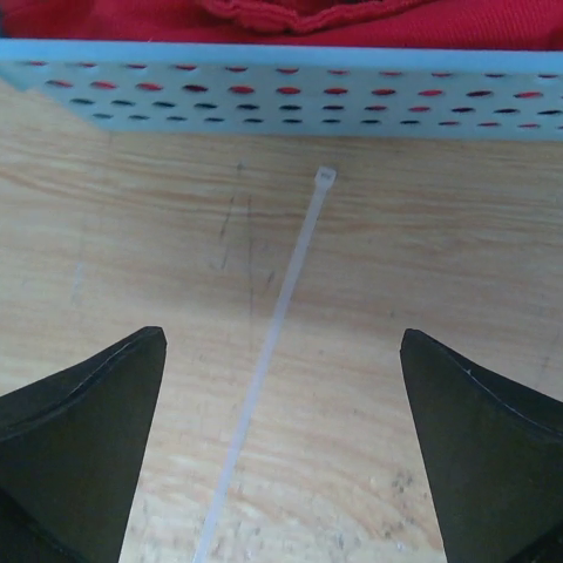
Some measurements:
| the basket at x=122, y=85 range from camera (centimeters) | 14.4 |
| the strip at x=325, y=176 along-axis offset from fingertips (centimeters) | 7.9 |
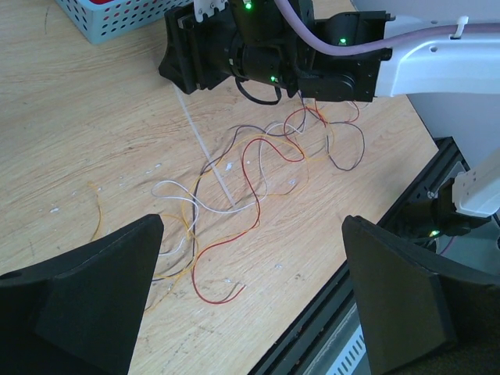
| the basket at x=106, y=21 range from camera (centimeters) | 37.7 |
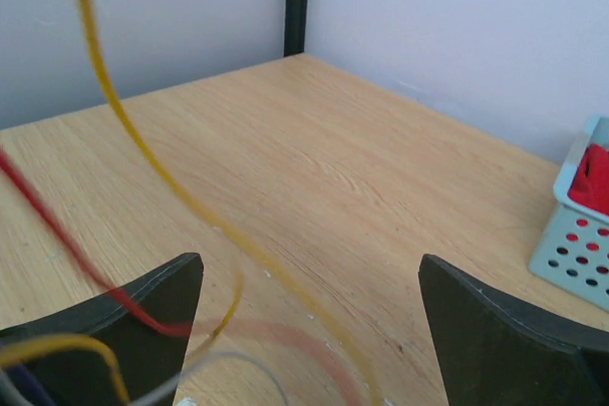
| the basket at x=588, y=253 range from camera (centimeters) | 30.0 |
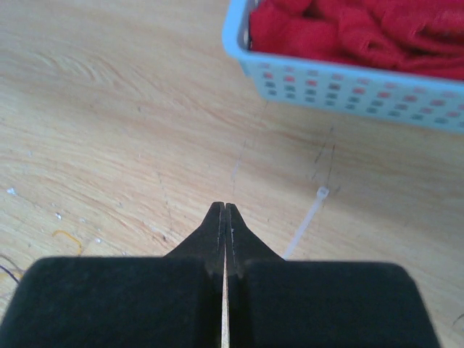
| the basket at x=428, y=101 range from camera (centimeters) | 16.9 |
